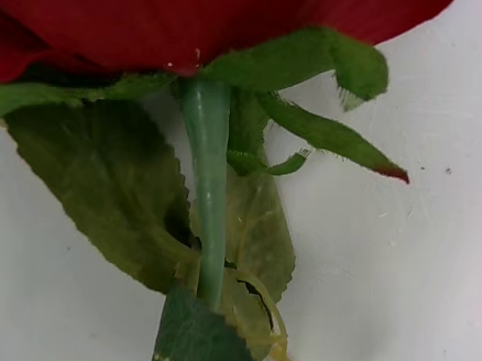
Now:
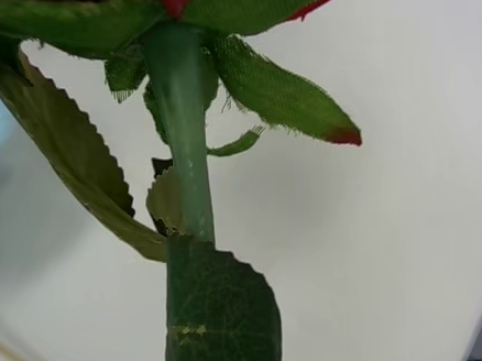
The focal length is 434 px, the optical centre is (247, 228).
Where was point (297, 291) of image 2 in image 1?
out of view
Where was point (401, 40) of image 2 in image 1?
out of view
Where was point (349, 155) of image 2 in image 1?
out of view
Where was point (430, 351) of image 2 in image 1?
out of view
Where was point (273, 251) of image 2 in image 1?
out of view
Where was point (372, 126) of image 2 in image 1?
out of view
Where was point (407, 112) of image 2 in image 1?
out of view
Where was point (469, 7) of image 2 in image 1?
out of view
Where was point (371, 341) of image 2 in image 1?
out of view
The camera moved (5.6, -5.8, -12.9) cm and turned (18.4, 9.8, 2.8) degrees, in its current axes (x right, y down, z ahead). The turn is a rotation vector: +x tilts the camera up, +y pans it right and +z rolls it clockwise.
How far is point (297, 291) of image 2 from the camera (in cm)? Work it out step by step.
Same point in image 1: out of view, so can't triangulate
Depth ≈ 28.5 cm
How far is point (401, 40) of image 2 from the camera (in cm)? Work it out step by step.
Same point in image 1: out of view, so can't triangulate
Depth ≈ 35.1 cm
